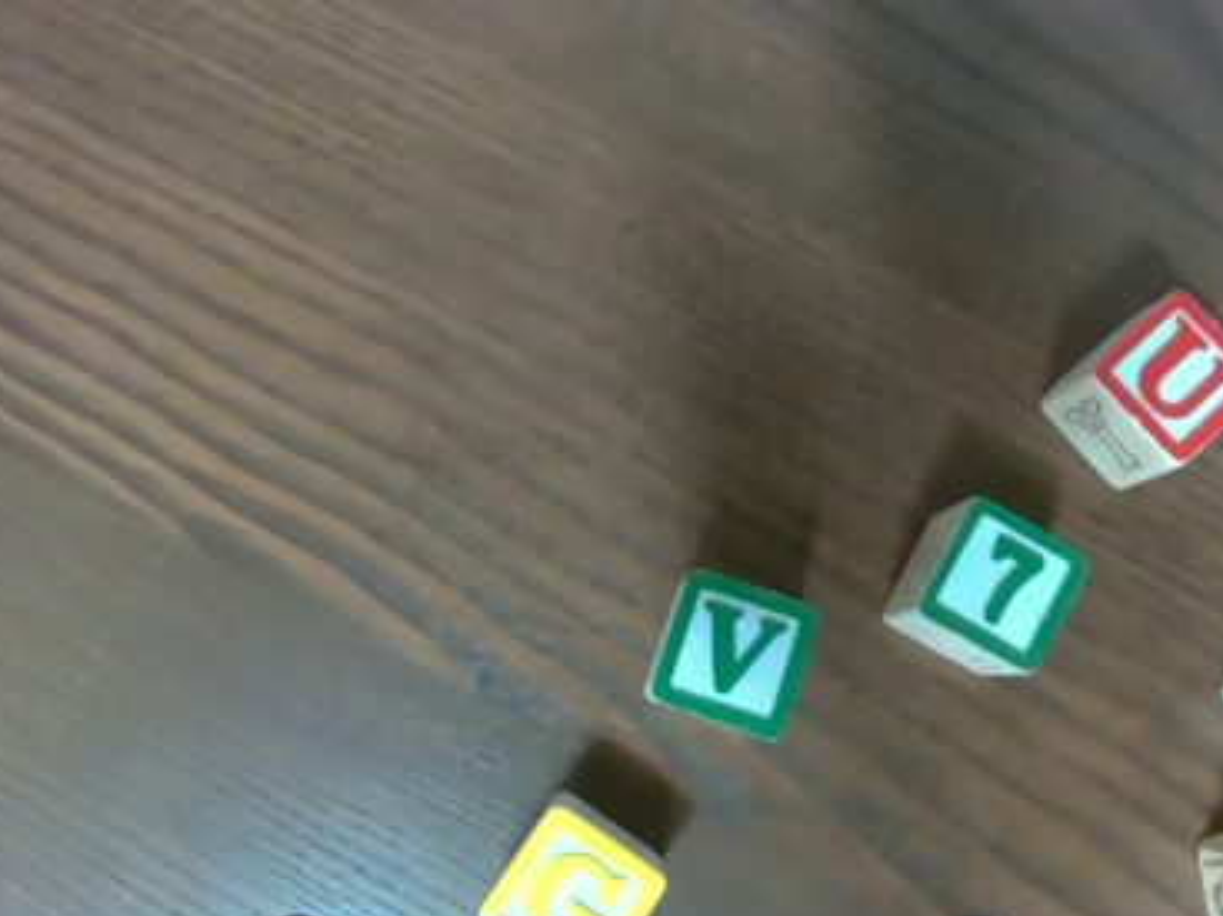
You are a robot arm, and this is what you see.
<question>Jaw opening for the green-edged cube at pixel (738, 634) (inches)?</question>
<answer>1.2 in.</answer>
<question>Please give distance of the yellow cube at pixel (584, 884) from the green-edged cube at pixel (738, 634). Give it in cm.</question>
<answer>6.2 cm.</answer>
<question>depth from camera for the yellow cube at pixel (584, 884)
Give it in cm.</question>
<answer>22.9 cm.</answer>
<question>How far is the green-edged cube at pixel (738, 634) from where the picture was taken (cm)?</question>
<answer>23.3 cm.</answer>
